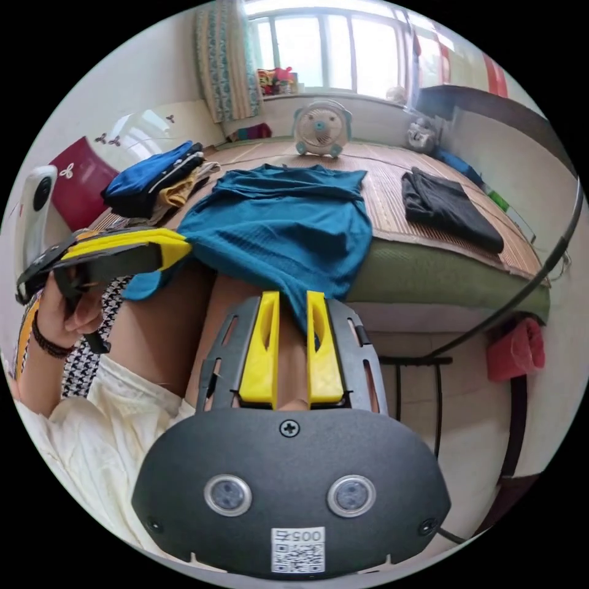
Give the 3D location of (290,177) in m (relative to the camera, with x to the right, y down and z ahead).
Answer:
(-0.020, -0.367, 0.448)

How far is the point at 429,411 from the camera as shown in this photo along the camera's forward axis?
456 mm

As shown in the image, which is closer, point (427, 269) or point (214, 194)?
point (427, 269)

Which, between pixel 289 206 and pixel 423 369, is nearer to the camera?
pixel 289 206

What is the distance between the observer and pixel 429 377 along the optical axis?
531 mm

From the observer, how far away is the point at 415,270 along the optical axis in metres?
0.294

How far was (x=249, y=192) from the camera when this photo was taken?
0.423 metres

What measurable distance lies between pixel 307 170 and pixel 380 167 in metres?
0.347

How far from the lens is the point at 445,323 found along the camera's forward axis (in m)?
0.535

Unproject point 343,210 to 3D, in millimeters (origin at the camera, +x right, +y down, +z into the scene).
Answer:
(102, -194, 344)

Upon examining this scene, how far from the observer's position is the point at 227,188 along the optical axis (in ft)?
1.426

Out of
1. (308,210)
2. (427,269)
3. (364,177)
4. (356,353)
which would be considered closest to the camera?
(356,353)

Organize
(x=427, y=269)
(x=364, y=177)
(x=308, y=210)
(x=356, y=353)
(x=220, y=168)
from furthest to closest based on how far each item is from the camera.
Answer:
1. (x=220, y=168)
2. (x=364, y=177)
3. (x=308, y=210)
4. (x=427, y=269)
5. (x=356, y=353)

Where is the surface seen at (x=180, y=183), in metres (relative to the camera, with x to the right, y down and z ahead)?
(-0.375, -0.369, 0.404)

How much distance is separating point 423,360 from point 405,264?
1.685 feet

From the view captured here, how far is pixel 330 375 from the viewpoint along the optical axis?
6.6 cm

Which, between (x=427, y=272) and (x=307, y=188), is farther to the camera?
(x=307, y=188)

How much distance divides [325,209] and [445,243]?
0.279 metres

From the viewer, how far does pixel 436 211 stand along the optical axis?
0.885 ft

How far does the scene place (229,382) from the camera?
0.062m

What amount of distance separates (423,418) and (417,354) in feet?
0.866

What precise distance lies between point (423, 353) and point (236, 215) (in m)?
0.833

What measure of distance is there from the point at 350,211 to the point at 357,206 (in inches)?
1.49
